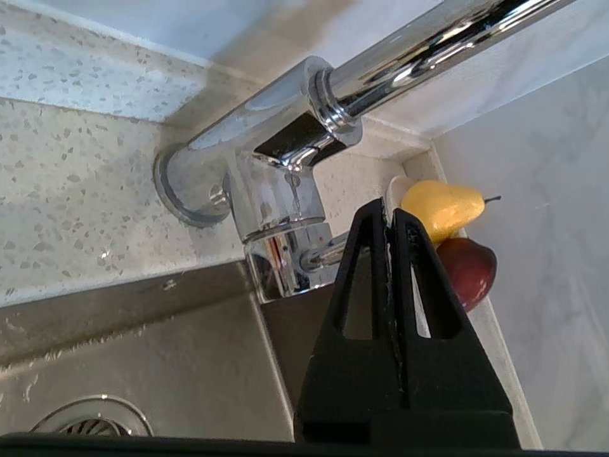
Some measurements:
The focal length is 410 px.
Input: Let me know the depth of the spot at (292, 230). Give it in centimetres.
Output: 21.8
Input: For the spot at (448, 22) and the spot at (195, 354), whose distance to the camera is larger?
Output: spot at (195, 354)
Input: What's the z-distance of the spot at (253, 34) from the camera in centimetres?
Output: 23.3
